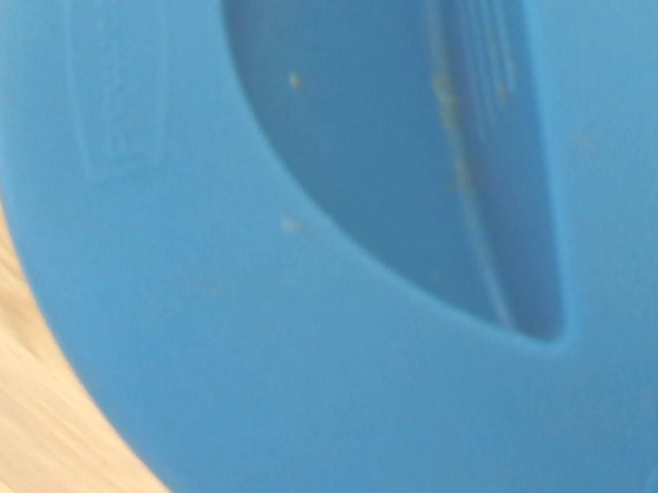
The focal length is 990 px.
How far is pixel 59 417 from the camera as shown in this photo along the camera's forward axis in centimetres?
42.8

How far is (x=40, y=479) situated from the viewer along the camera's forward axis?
1.383 feet

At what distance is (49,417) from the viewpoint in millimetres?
428

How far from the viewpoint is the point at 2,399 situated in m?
0.43

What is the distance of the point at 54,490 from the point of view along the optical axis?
0.42m

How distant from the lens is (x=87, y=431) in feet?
1.41

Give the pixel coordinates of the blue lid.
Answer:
[422,226]

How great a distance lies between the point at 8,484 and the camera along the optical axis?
1.377 ft

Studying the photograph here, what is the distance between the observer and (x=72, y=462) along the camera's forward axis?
0.42 metres
